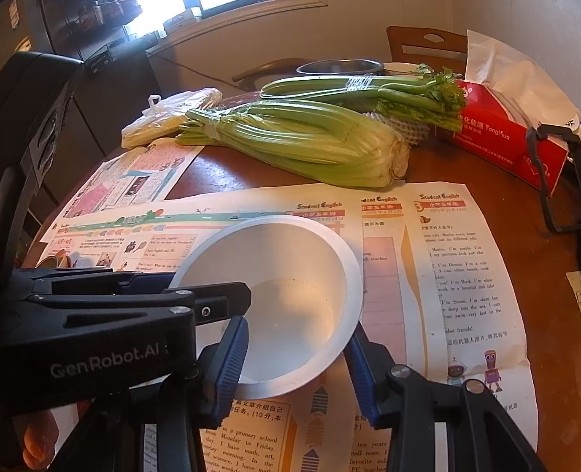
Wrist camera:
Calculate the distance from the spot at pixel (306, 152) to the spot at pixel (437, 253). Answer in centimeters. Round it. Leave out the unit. 15
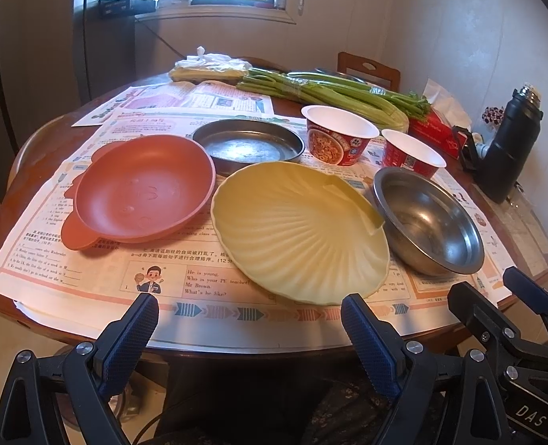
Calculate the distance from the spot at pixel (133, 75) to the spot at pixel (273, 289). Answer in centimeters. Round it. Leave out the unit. 148
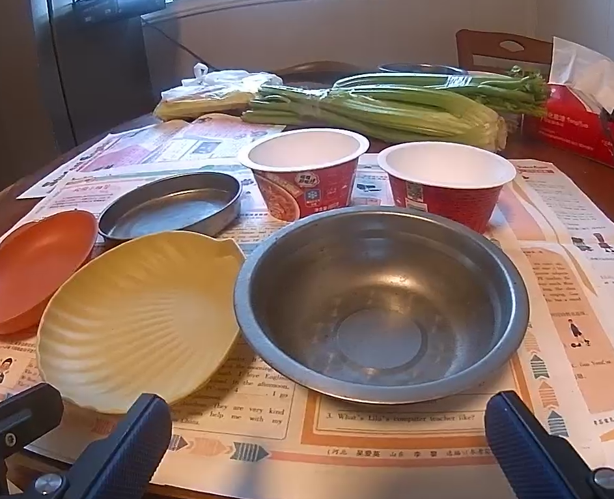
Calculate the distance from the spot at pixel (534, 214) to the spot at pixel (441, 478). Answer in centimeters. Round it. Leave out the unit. 26
